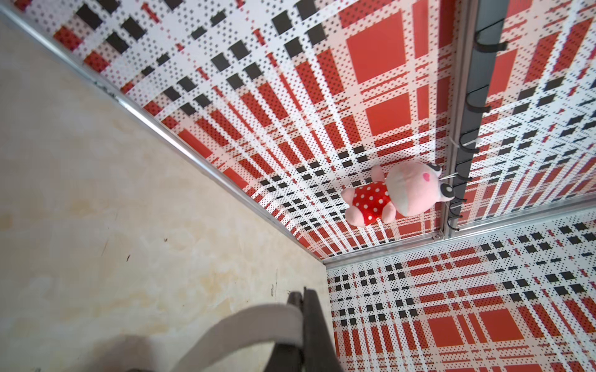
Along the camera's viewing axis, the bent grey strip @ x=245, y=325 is 0.07 meters out.
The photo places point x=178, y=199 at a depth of 0.32 meters.
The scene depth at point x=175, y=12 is 0.25 meters.
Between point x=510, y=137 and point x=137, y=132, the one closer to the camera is point x=137, y=132.
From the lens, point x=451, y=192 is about 0.38 meters away.
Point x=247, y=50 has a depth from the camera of 0.28 meters.
